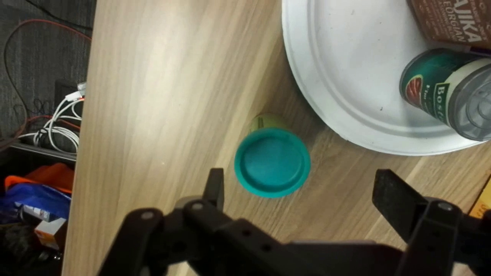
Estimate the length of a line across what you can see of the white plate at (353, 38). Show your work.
Real size ≈ 9.5 cm
Opposite edges: (312, 106), (429, 47)
Size in the image = √((429 - 312)² + (106 - 47)²) = 131 px
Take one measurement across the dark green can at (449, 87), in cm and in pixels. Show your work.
Real size ≈ 4.7 cm
Opposite edges: (443, 122), (456, 52)
Size in the image = √((456 - 443)² + (122 - 52)²) = 71 px
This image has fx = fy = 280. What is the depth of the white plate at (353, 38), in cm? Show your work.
Distance = focal length × real size / size in the image = 280 × 9.5 / 131 = 20.3 cm
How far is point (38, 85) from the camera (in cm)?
134.4
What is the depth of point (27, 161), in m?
1.390
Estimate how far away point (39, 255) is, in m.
1.266
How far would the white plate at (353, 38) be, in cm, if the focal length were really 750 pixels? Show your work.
Distance = focal length × real size / size in the image = 750 × 9.5 / 131 = 54.4 cm
